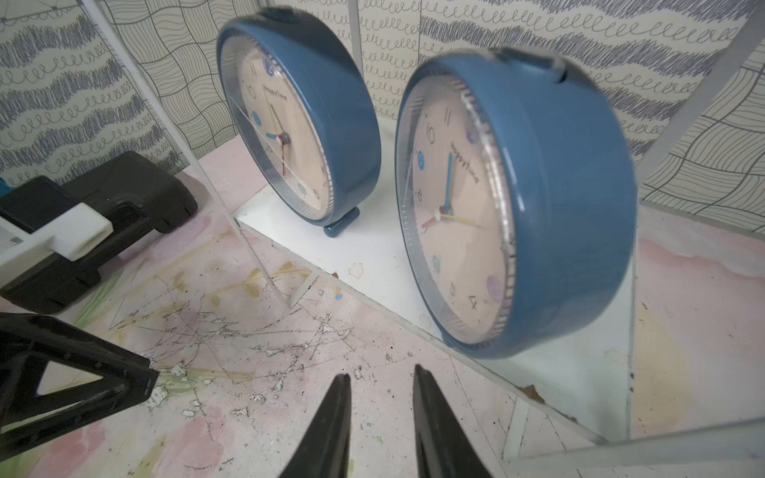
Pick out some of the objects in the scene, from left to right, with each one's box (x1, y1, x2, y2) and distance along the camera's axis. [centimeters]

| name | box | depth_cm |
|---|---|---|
| black plastic case | [0, 152, 198, 314] | 40.5 |
| blue alarm clock | [217, 7, 381, 237] | 12.9 |
| blue alarm clock | [395, 48, 637, 358] | 7.0 |

